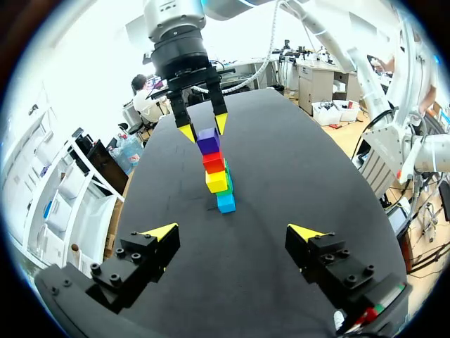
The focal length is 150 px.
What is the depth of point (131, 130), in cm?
188.6
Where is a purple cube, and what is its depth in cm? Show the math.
Location: (208, 141)
Edges: (205, 129), (211, 153)
Size in the image = √((211 - 205)² + (153 - 129)²) = 25 px
Actual size ≈ 4.0 cm
Depth = focal length · actual size / size in the image = 150 · 4.0 / 25 = 24.0 cm
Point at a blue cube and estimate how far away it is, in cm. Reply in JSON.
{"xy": [226, 201], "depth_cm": 28.0}
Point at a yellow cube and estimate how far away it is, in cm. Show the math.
Location: (216, 181)
Edges: (206, 182), (226, 181)
Size in the image = √((226 - 206)² + (182 - 181)²) = 20 px
Actual size ≈ 3.4 cm
Depth = focal length · actual size / size in the image = 150 · 3.4 / 20 = 25.5 cm
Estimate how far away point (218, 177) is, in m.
0.247
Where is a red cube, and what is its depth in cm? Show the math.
Location: (213, 161)
Edges: (204, 165), (223, 160)
Size in the image = √((223 - 204)² + (165 - 160)²) = 20 px
Actual size ≈ 3.3 cm
Depth = focal length · actual size / size in the image = 150 · 3.3 / 20 = 24.8 cm
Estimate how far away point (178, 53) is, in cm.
11.3
